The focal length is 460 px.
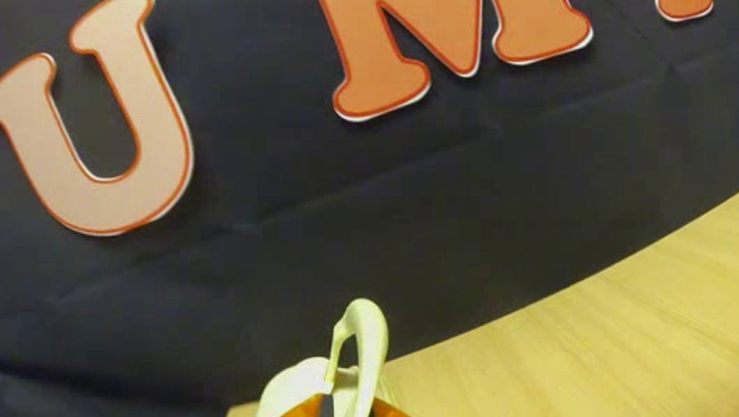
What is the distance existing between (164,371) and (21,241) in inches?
13.38

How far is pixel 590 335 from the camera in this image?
54.9cm

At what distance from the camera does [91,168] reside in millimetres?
543

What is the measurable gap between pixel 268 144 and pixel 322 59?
0.472ft

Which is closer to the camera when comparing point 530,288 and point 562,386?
point 562,386

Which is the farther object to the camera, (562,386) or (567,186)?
(567,186)

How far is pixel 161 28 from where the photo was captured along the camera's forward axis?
0.502 meters

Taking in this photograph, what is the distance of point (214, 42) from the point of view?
20.43 inches

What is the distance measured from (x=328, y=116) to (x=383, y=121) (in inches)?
2.82

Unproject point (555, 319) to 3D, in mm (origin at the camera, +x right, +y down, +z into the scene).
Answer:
(286, 190, 623)

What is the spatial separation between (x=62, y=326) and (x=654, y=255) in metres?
1.010

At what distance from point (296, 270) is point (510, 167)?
0.350 metres

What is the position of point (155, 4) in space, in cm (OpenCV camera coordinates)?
(-28.0, -31.0, 48.9)

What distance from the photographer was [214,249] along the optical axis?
600 millimetres

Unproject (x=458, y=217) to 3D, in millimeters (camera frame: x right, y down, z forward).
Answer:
(129, 14, 632)

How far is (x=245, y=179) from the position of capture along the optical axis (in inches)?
22.71

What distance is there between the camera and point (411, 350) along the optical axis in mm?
690

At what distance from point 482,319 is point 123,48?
706 mm

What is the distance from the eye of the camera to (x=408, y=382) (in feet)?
2.014

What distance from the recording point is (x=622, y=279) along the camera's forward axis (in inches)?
25.33
